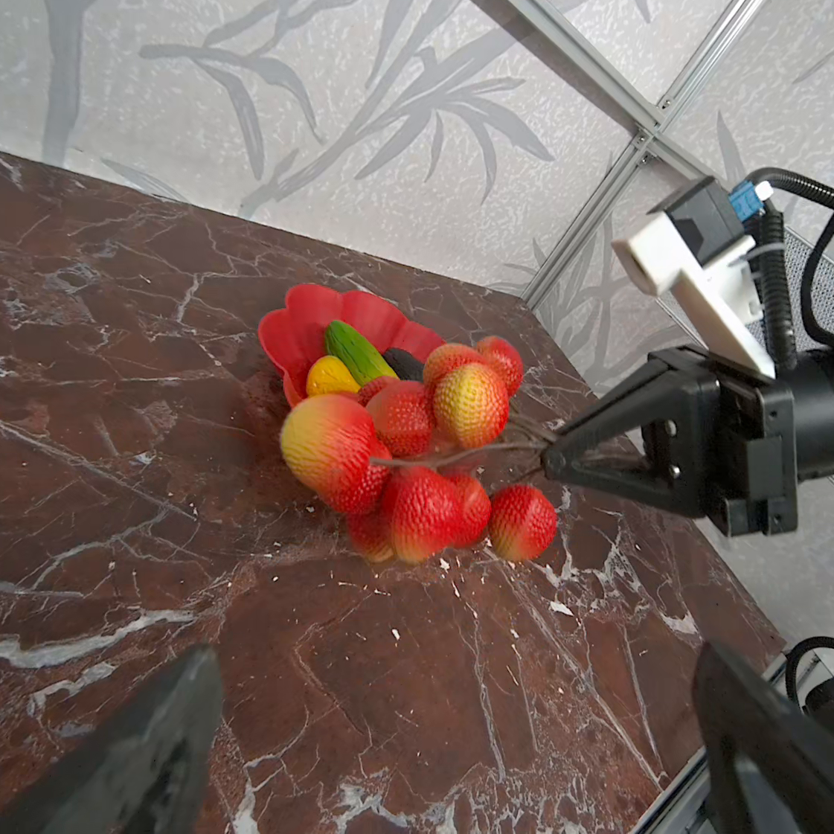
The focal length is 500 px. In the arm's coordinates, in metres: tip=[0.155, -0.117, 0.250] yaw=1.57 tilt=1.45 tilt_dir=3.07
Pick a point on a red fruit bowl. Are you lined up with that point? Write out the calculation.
Red fruit bowl: at (292, 326)
Where the gripper would land if lowered vertically: below the picture
Gap right in the picture ≈ -0.057 m
Gap up in the picture ≈ 0.395 m
Picture right, in the arm's axes = (cos(yaw), sin(yaw)) = (cos(1.57), sin(1.57)) = (0.001, 1.000)
Picture up, in the arm's axes = (-sin(yaw), cos(yaw)) = (-1.000, 0.001)
Move = gap right × picture right + gap up × picture up = -0.057 × (0.001, 1.000) + 0.395 × (-1.000, 0.001) = (-0.395, -0.057) m
Target = tip + move = (0.155, -0.117) + (-0.395, -0.057) = (-0.240, -0.174) m
Distance to move = √((-0.395)² + (-0.057)²) = 0.399 m
Lined up (within 0.02 m)? 0.399 ≥ 0.02, so no
